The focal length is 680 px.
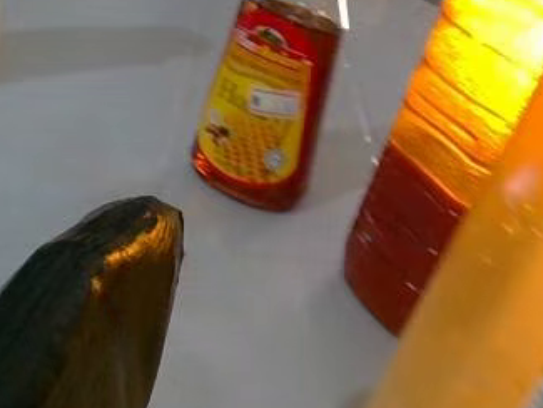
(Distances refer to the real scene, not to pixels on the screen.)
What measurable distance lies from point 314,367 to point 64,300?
170 millimetres

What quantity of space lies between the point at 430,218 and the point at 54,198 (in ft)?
0.465

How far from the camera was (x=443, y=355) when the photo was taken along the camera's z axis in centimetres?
17.5

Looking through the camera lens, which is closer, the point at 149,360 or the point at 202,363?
the point at 149,360

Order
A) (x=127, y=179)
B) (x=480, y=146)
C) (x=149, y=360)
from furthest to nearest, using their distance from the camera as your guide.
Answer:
(x=127, y=179) > (x=480, y=146) > (x=149, y=360)

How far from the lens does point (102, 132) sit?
1.035ft

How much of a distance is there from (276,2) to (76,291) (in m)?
0.215

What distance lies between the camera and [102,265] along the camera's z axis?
74 millimetres

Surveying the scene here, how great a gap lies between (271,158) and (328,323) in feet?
0.253

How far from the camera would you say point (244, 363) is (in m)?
0.221

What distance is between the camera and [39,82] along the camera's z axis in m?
0.339

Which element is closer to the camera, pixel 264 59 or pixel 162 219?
pixel 162 219

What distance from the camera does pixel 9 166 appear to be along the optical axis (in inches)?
10.89

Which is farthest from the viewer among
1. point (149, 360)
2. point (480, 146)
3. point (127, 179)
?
point (127, 179)

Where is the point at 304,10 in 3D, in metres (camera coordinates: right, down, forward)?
(0.014, -0.076, 0.264)

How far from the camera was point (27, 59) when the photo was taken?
0.355 metres

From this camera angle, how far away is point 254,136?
0.286 m

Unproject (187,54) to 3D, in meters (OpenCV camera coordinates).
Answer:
(-0.049, -0.091, 0.416)

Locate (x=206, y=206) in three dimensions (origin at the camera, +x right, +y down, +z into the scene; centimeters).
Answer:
(-2.6, 0.1, 29.0)

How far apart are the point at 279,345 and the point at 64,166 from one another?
0.395 feet

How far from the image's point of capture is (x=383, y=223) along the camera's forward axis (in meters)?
0.250

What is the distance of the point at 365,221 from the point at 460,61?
7.4 cm

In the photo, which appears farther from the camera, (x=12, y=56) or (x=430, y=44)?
(x=12, y=56)
